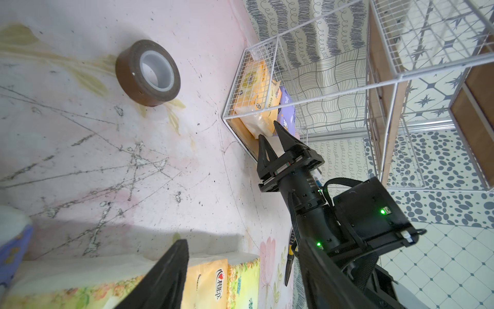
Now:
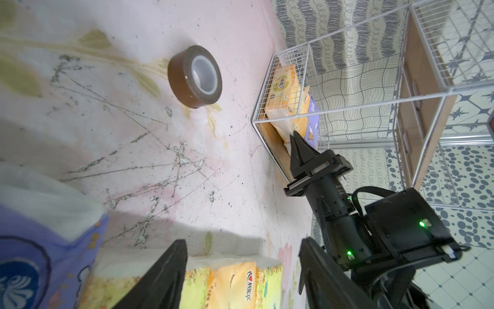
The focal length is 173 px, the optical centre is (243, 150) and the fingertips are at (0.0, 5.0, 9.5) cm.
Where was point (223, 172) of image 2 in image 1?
[191, 171]
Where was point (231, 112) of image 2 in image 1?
[198, 109]
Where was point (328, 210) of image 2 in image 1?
[299, 203]
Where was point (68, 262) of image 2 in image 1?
out of view
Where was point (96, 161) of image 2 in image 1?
[26, 167]
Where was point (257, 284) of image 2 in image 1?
[229, 282]
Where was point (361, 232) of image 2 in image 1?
[330, 222]
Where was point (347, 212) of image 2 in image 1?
[317, 204]
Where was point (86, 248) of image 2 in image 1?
[3, 264]
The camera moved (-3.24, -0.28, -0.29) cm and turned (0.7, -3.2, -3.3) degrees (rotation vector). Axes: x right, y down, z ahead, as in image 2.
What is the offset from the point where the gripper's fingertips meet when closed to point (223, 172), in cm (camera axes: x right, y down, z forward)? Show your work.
In image 1: (191, 171)
Lens distortion: small
Without the rotation = (191, 171) rotated by (-0.7, 3.2, 3.3) degrees = (200, 170)
Disparity in x = 200 - 223 = -23 px
Pixels from centre = 200 - 243 = -43 px
Depth = (focal length · move right - pixels from centre · move ahead) / disparity = (173 · (-3.24) - (-43) · (-0.29)) / (-23) = (-560.52 - 12.47) / (-23) = -572.99 / (-23) = 24.9 cm
Right of the camera ≈ -2.9 cm
Down from the camera ≈ 3.0 cm
From the fingertips = (right, down, depth) - fingertips = (-2.9, 3.0, 24.9) - (0.0, 5.0, 9.5) = (-2.9, -2.0, 15.4) cm
Is that point where the fingertips would close? no
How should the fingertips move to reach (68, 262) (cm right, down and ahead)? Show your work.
In image 1: out of view, so can't triangulate
Depth ≈ 7.9 cm
Right of the camera ≈ -8.0 cm
Down from the camera ≈ 4.8 cm
From the fingertips = (right, down, depth) - fingertips = (-8.0, 4.8, 7.9) - (0.0, 5.0, 9.5) = (-8.0, -0.2, -1.6) cm
Is that point where the fingertips would close? no
